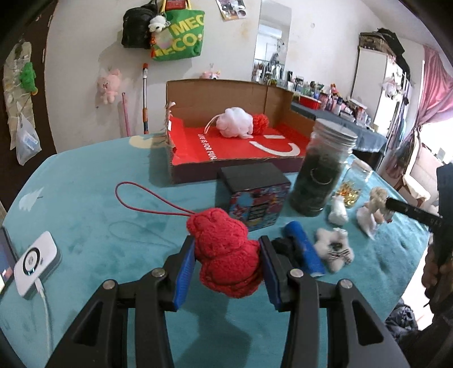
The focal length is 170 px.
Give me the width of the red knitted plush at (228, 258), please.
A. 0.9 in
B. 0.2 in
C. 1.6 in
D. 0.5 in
C
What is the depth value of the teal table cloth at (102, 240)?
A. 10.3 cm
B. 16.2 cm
B
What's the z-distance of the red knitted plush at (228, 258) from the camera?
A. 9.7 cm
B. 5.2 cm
A
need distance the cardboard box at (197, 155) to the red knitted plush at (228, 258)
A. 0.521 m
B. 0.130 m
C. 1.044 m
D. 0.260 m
D
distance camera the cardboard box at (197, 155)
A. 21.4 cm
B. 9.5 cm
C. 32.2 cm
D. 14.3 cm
C
